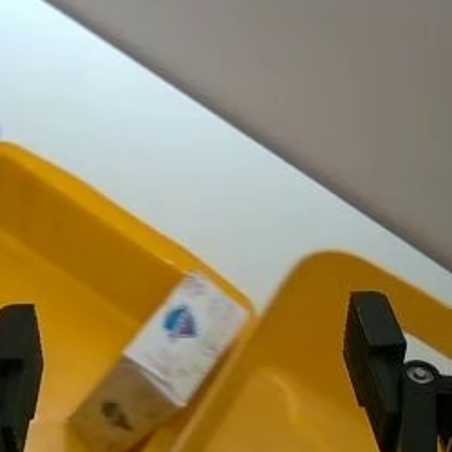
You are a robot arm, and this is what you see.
Edge to edge, the upright carton at (158, 371) spans 3.5cm.
From where the picture was taken, the upright carton at (158, 371) is about 29.7cm away.
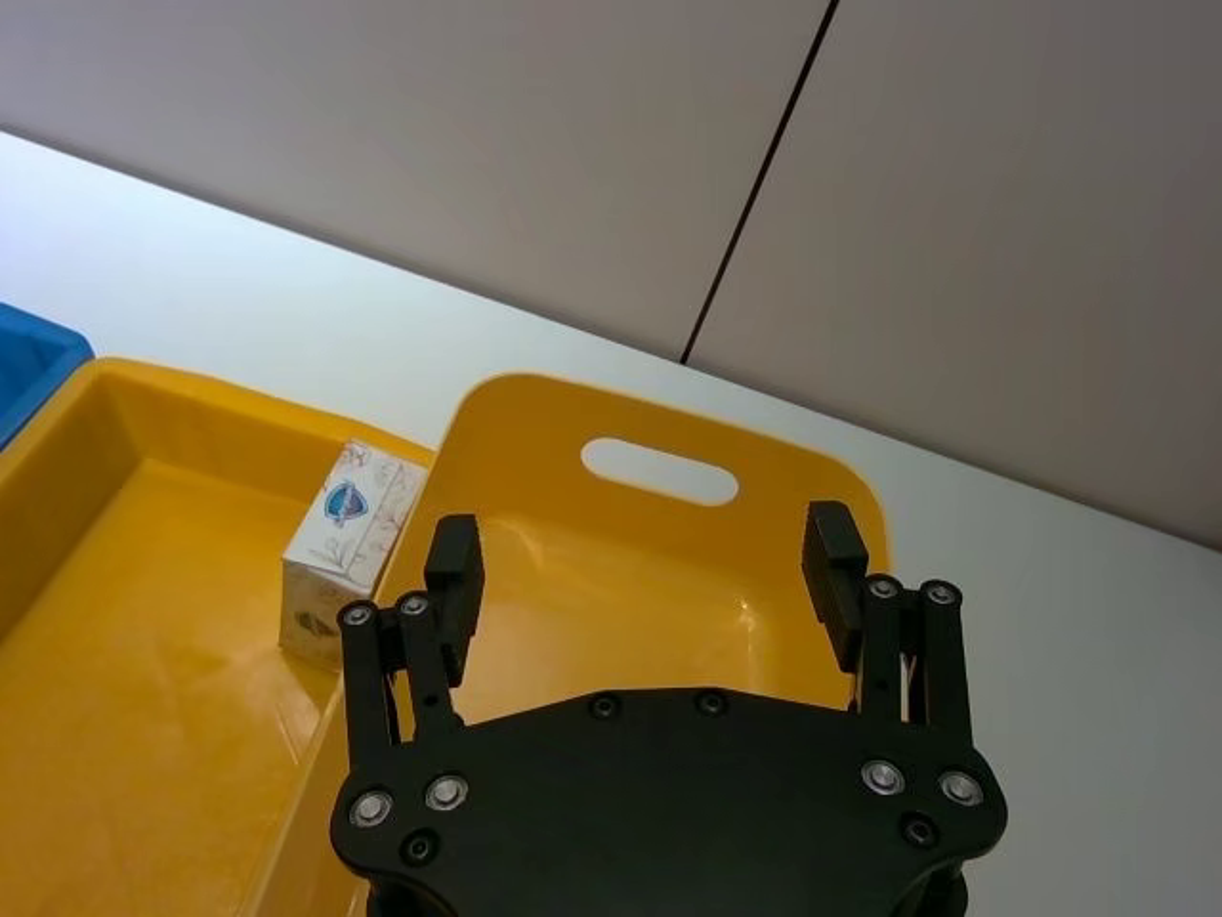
Edge to edge, the beige carton at (354, 545) spans 3.4cm.
From where the picture was taken, the beige carton at (354, 545) is about 27.9cm away.
